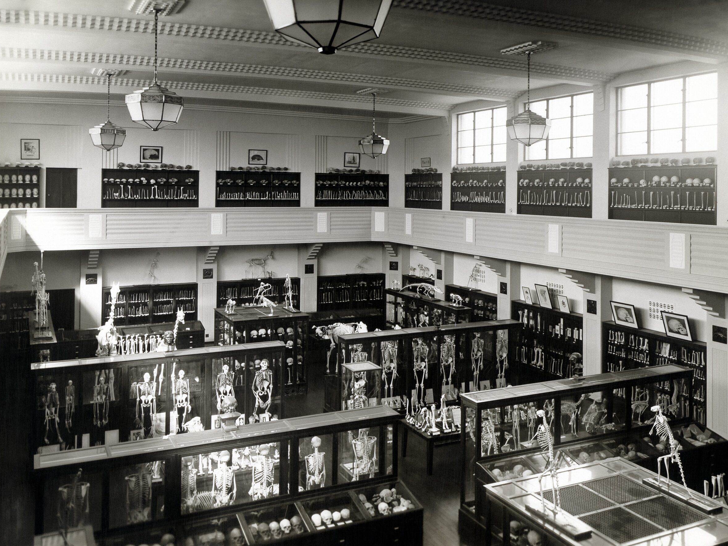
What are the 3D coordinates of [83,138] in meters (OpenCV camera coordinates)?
(-6.77, -3.26, 16.13)

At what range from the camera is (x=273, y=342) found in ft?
35.8

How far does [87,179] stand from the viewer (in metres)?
16.2

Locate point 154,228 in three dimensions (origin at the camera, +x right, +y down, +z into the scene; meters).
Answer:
(-5.05, -1.08, 16.06)

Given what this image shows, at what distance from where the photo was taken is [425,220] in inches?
672

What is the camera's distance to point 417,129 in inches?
749

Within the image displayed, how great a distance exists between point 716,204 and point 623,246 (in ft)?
5.17

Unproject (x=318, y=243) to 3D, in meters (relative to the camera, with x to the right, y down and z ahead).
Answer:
(-1.25, -0.82, 18.31)

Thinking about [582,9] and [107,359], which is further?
[107,359]

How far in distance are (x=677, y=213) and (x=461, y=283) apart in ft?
22.7

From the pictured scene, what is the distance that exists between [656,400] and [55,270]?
13.6m

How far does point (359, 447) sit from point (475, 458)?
1453 mm

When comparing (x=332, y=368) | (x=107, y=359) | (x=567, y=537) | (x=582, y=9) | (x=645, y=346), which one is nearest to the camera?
(x=567, y=537)

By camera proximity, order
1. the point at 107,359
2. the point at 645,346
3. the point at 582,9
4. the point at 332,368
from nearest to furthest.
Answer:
the point at 582,9
the point at 107,359
the point at 645,346
the point at 332,368

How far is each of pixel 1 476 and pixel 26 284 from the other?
7394mm

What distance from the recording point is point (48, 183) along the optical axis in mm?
15929

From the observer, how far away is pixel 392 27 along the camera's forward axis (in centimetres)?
879

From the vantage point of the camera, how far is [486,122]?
16538mm

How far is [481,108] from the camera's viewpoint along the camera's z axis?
642 inches

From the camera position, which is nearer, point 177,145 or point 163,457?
point 163,457

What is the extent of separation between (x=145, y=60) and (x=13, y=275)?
23.9ft

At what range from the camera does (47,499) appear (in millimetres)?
6518
